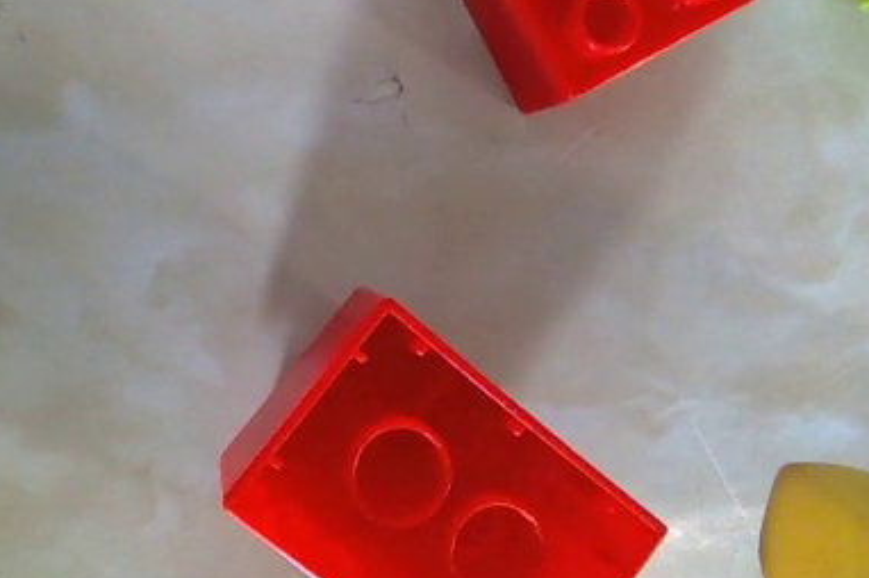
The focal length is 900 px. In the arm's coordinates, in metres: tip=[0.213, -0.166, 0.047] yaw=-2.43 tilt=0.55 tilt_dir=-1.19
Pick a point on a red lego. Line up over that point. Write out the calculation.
Red lego: at (387, 467)
Going straight down, the gripper lands at: (326, 467)
Offset right in the image ≈ 0.009 m
Offset up in the image ≈ -0.001 m
Image right, in the arm's axes = (cos(yaw), sin(yaw)) = (cos(-2.43), sin(-2.43)) = (-0.757, -0.653)
Image up, in the arm's axes = (-sin(yaw), cos(yaw)) = (0.653, -0.757)
Move = offset right × image right + offset up × image up = 0.009 × (-0.757, -0.653) + (-0.001) × (0.653, -0.757) = (-0.007, -0.005) m
New position = tip + move = (0.213, -0.166) + (-0.007, -0.005) = (0.206, -0.171) m
Distance to move = √((-0.007)² + (-0.005)²) = 0.009 m
Already lined up (within 0.02 m)? 0.009 < 0.02, so yes
